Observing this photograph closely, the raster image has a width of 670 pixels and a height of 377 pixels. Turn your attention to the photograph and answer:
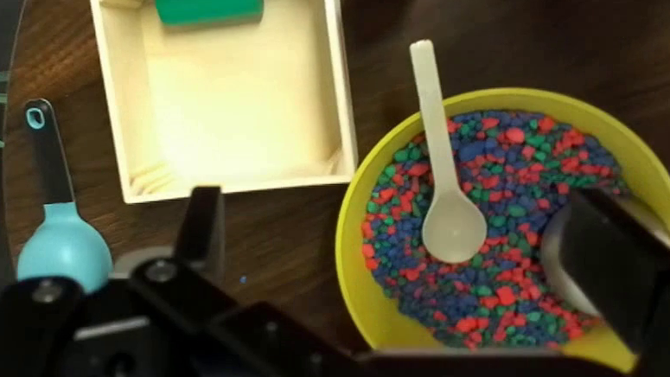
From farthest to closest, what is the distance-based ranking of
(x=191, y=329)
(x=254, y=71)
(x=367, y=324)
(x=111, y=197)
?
(x=111, y=197) > (x=254, y=71) > (x=367, y=324) > (x=191, y=329)

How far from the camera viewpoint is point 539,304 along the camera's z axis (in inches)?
14.95

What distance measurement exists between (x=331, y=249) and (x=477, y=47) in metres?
0.155

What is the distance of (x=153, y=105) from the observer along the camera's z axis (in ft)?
1.306

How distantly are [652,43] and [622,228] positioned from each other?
0.279 metres

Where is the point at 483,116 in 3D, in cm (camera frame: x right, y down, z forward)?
(7.9, -3.9, 34.9)

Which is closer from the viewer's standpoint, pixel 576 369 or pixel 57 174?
pixel 576 369

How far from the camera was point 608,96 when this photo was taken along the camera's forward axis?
385mm

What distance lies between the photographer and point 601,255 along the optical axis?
0.496ft

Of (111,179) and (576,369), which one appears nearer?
(576,369)

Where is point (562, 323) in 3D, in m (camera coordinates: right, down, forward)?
(0.126, 0.075, 0.377)

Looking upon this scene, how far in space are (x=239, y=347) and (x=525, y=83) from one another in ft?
1.095

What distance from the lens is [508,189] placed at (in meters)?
0.368

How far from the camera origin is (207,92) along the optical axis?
395mm

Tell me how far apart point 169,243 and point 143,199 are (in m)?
0.076

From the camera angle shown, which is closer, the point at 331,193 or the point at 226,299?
the point at 226,299

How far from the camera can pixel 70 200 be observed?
16.23 inches

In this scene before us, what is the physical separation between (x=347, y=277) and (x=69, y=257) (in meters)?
0.186

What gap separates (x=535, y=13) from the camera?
1.235 ft

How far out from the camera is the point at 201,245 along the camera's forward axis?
5.00 inches

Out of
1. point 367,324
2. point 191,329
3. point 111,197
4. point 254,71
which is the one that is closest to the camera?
point 191,329

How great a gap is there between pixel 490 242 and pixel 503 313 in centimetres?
4.2

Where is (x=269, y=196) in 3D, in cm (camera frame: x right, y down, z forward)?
(-4.3, 0.5, 41.1)
